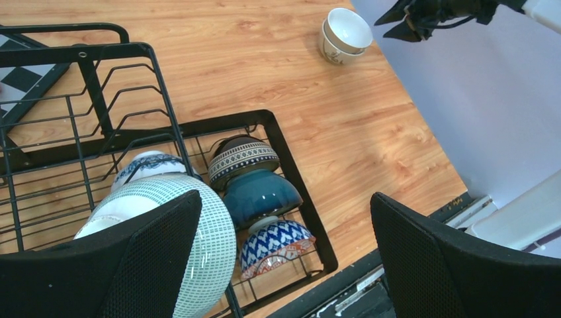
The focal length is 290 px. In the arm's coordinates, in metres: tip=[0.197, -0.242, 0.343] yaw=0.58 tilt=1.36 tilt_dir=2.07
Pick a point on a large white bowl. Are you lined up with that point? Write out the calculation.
Large white bowl: at (145, 193)
Going straight down, the gripper lands at: (207, 268)
Gap right in the image ≈ -0.072 m
Gap up in the image ≈ 0.012 m
Image right, in the arm's axes = (cos(yaw), sin(yaw)) = (cos(0.58), sin(0.58)) = (0.836, 0.548)
Image up, in the arm's axes = (-sin(yaw), cos(yaw)) = (-0.548, 0.836)
Move = gap right * image right + gap up * image up = -0.072 * (0.836, 0.548) + 0.012 * (-0.548, 0.836) = (-0.067, -0.029) m
Goal = tip + move = (0.197, -0.242) + (-0.067, -0.029) = (0.130, -0.271) m
Length of the move = sqrt((-0.067)^2 + (-0.029)^2) = 0.073 m
Lined up (within 0.02 m)? 0.073 >= 0.02, so no
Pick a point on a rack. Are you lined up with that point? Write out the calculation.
Rack: at (61, 165)
Going straight down, the gripper lands at: (207, 268)
Gap right in the image ≈ -0.222 m
Gap up in the image ≈ 0.121 m
Image right, in the arm's axes = (cos(yaw), sin(yaw)) = (cos(0.58), sin(0.58)) = (0.836, 0.548)
Image up, in the arm's axes = (-sin(yaw), cos(yaw)) = (-0.548, 0.836)
Move = gap right * image right + gap up * image up = -0.222 * (0.836, 0.548) + 0.121 * (-0.548, 0.836) = (-0.252, -0.021) m
Goal = tip + move = (0.197, -0.242) + (-0.252, -0.021) = (-0.055, -0.263) m
Length of the move = sqrt((-0.252)^2 + (-0.021)^2) = 0.253 m
Lined up (within 0.02 m)? 0.253 >= 0.02, so no
